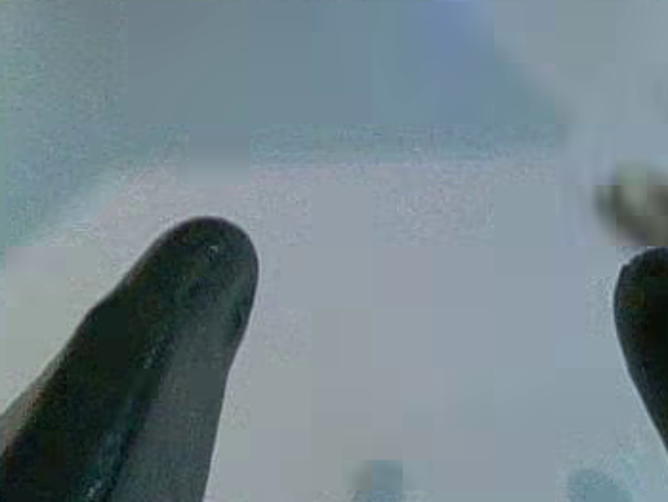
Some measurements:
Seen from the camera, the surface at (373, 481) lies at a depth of 21.1 centimeters.
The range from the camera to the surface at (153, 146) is 36.1 centimeters.
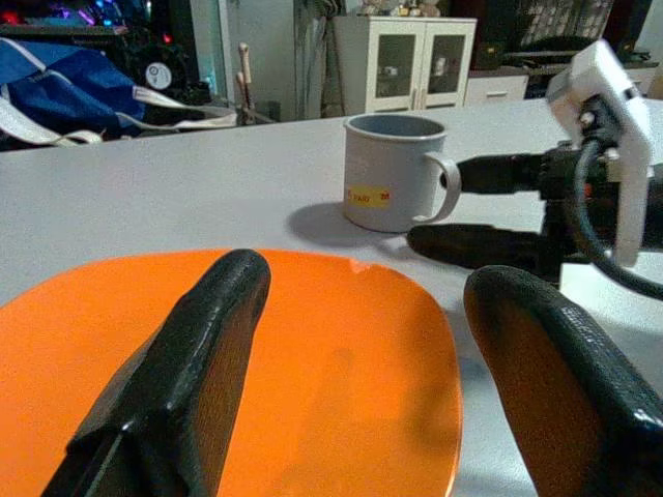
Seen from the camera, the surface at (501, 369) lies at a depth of 9.0 centimeters.
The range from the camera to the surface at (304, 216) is 35.1 centimeters.
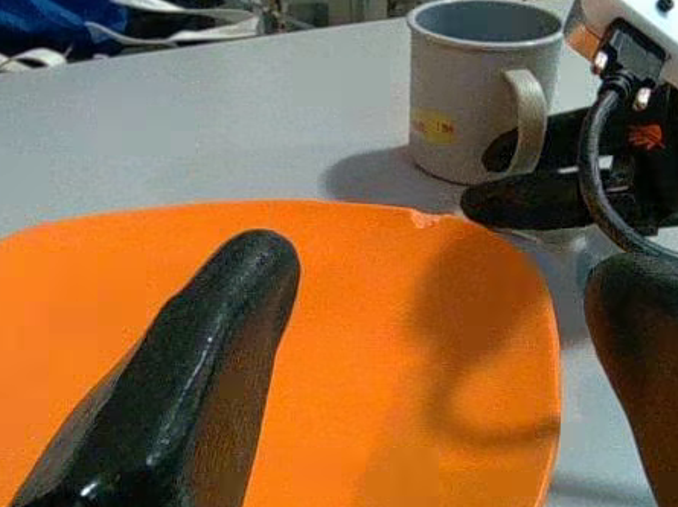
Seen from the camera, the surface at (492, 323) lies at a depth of 21.2 centimeters.
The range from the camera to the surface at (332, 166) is 34.7 centimeters.
